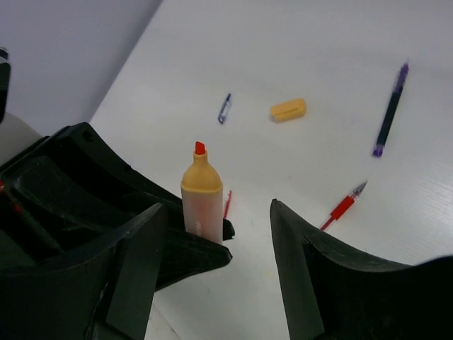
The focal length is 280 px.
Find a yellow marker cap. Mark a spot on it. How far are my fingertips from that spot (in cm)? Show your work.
Where the fingertips would meet: at (218, 208), depth ≈ 14.9 cm
Yellow marker cap: at (293, 109), depth ≈ 36.3 cm
Ahead = object depth - fingertip depth = 36.3 - 14.9 = 21.4 cm
Right of the fingertips ≈ 9.0 cm
Down from the fingertips ≈ -10.0 cm
Total distance = √(ahead² + right² + down²) = √(21.4² + 9.0² + (-10.0)²) = 25.3 cm
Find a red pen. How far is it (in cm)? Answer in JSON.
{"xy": [348, 201], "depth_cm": 30.6}
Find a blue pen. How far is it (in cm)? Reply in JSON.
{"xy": [227, 103], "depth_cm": 43.9}
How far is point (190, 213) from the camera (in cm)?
16.7
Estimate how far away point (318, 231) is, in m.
0.100
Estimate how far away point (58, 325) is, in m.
0.060
